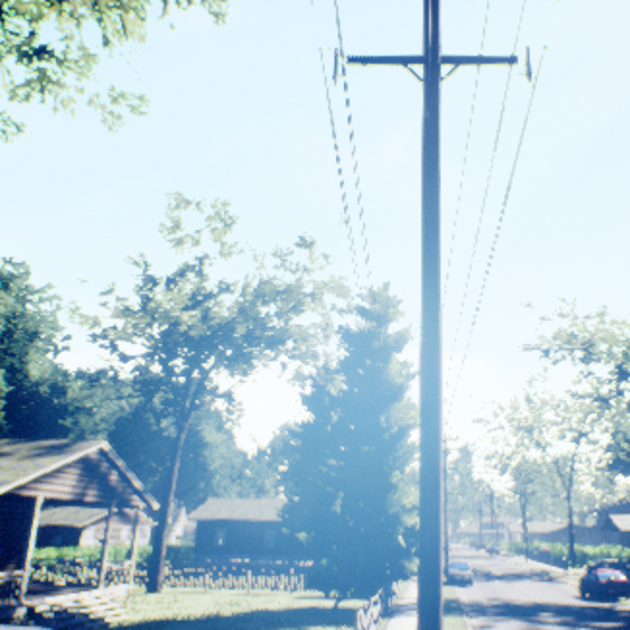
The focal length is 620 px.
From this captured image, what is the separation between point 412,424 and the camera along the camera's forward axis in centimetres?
3263

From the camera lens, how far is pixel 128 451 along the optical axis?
7467 centimetres

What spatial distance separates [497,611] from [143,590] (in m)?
20.5

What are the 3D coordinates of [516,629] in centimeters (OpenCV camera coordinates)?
(800, 1239, 2280)

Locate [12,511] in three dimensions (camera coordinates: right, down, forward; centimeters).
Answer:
(-1294, 871, 2851)

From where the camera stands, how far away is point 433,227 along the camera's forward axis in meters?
6.49

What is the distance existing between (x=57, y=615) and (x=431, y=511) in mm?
20817

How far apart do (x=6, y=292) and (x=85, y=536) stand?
23953mm

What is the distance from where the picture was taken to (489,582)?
44.9 meters

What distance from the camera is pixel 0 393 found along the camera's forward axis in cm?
5386

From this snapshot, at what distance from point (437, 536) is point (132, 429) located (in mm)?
75276

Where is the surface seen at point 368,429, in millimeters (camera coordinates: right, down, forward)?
(2816, 5814, 30315)

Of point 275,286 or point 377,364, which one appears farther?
point 275,286

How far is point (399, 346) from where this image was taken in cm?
3175

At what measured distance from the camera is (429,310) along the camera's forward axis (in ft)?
20.3

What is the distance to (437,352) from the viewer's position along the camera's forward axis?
6.04 meters

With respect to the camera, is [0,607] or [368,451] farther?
[368,451]

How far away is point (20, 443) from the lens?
25.1 metres

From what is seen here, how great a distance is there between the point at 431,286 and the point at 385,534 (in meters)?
23.7

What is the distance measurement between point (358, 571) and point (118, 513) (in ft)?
142

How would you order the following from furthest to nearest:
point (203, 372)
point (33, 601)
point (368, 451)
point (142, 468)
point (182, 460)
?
point (182, 460) > point (142, 468) > point (203, 372) > point (368, 451) > point (33, 601)

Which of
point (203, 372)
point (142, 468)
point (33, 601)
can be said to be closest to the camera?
point (33, 601)
